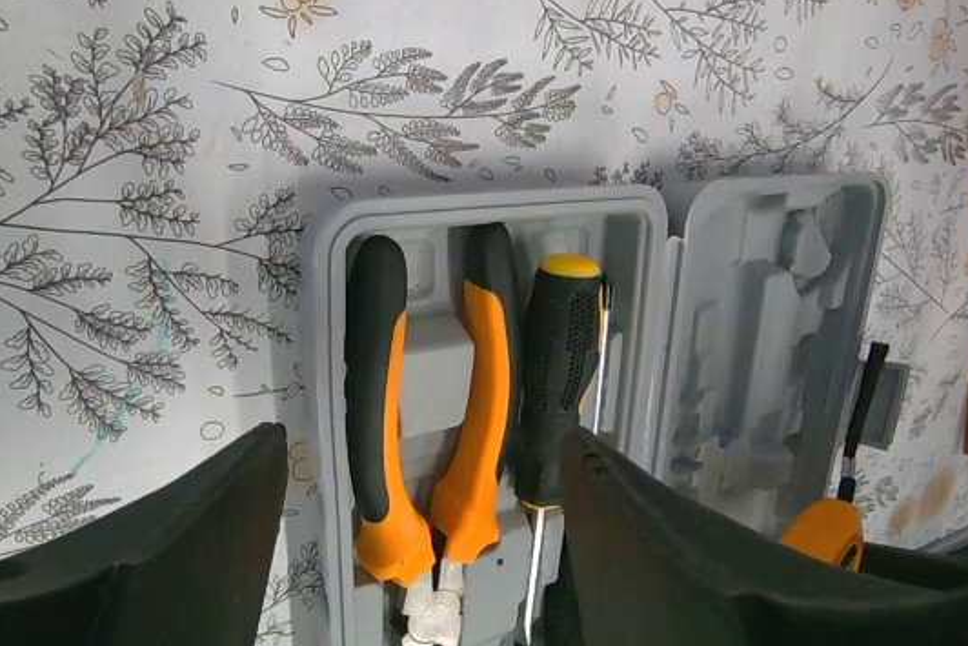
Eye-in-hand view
Q: In photo terms, if a rope tied to the floral cloth near column 111, row 99 is pulled rightwards, does the floral cloth near column 111, row 99 move toward the centre or away from the centre?
A: toward the centre
Q: Putting the pliers near column 393, row 541 and the screwdriver near column 561, row 335 in a lunchbox without changing their sideways order in the image, on which side does the screwdriver near column 561, row 335 end up: left or right?
A: right
Q: If a robot asked for the rightmost of the screwdriver near column 561, row 335 and the pliers near column 393, row 541 picked the screwdriver near column 561, row 335, did it make a mistake?
A: no
